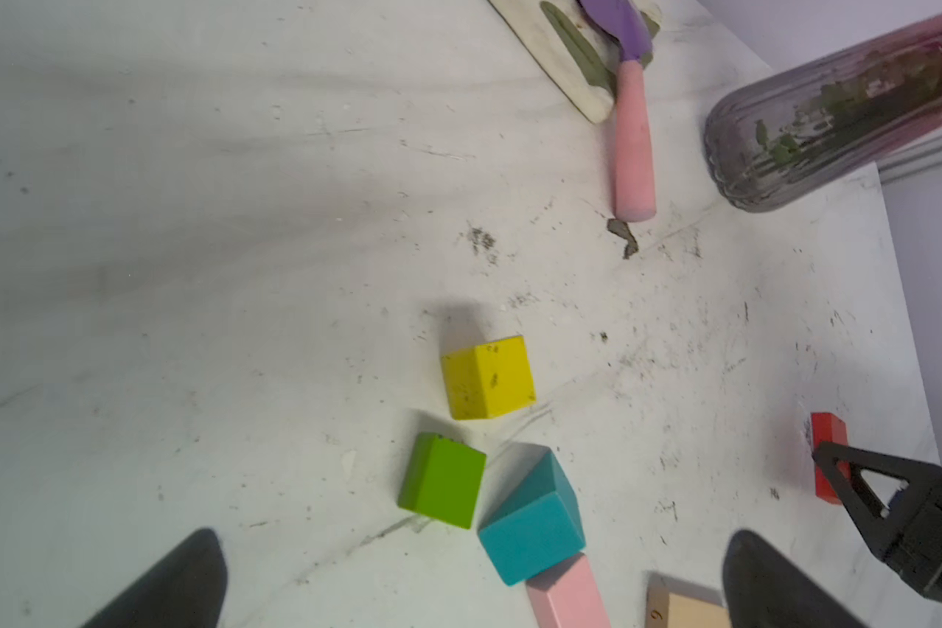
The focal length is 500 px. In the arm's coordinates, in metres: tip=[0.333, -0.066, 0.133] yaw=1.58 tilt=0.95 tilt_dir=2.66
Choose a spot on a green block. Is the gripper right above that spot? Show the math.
Green block: at (440, 483)
Spot straight below the gripper: (298, 514)
Error right in the image ≈ 0.053 m
Error up in the image ≈ 0.009 m
Image right, in the arm's axes = (cos(yaw), sin(yaw)) = (cos(1.58), sin(1.58)) = (-0.009, 1.000)
Image up, in the arm's axes = (-sin(yaw), cos(yaw)) = (-1.000, -0.009)
Move = error right · image right + error up · image up = 0.053 · (-0.009, 1.000) + 0.009 · (-1.000, -0.009) = (-0.009, 0.053) m
Goal = tip + move = (0.333, -0.066) + (-0.009, 0.053) = (0.324, -0.013) m
Length of the move = √((-0.009)² + 0.053²) = 0.054 m
Lined up (within 0.02 m)? 0.054 ≥ 0.02, so no
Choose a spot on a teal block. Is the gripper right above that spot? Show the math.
Teal block: at (533, 533)
Spot straight below the gripper: (298, 514)
Error right in the image ≈ 0.102 m
Error up in the image ≈ -0.012 m
Image right, in the arm's axes = (cos(yaw), sin(yaw)) = (cos(1.58), sin(1.58)) = (-0.009, 1.000)
Image up, in the arm's axes = (-sin(yaw), cos(yaw)) = (-1.000, -0.009)
Move = error right · image right + error up · image up = 0.102 · (-0.009, 1.000) + (-0.012) · (-1.000, -0.009) = (0.011, 0.102) m
Goal = tip + move = (0.333, -0.066) + (0.011, 0.102) = (0.344, 0.036) m
Length of the move = √(0.011² + 0.102²) = 0.103 m
Lined up (within 0.02 m)? 0.103 ≥ 0.02, so no
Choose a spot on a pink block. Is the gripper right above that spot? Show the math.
Pink block: at (567, 604)
Spot straight below the gripper: (298, 514)
Error right in the image ≈ 0.124 m
Error up in the image ≈ -0.041 m
Image right, in the arm's axes = (cos(yaw), sin(yaw)) = (cos(1.58), sin(1.58)) = (-0.009, 1.000)
Image up, in the arm's axes = (-sin(yaw), cos(yaw)) = (-1.000, -0.009)
Move = error right · image right + error up · image up = 0.124 · (-0.009, 1.000) + (-0.041) · (-1.000, -0.009) = (0.040, 0.124) m
Goal = tip + move = (0.333, -0.066) + (0.040, 0.124) = (0.373, 0.058) m
Length of the move = √(0.040² + 0.124²) = 0.130 m
Lined up (within 0.02 m)? 0.130 ≥ 0.02, so no
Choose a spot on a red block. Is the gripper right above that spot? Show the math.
Red block: at (828, 428)
Spot straight below the gripper: (298, 514)
Error right in the image ≈ 0.390 m
Error up in the image ≈ 0.036 m
Image right, in the arm's axes = (cos(yaw), sin(yaw)) = (cos(1.58), sin(1.58)) = (-0.009, 1.000)
Image up, in the arm's axes = (-sin(yaw), cos(yaw)) = (-1.000, -0.009)
Move = error right · image right + error up · image up = 0.390 · (-0.009, 1.000) + 0.036 · (-1.000, -0.009) = (-0.040, 0.390) m
Goal = tip + move = (0.333, -0.066) + (-0.040, 0.390) = (0.293, 0.324) m
Length of the move = √((-0.040)² + 0.390²) = 0.392 m
Lined up (within 0.02 m)? 0.392 ≥ 0.02, so no
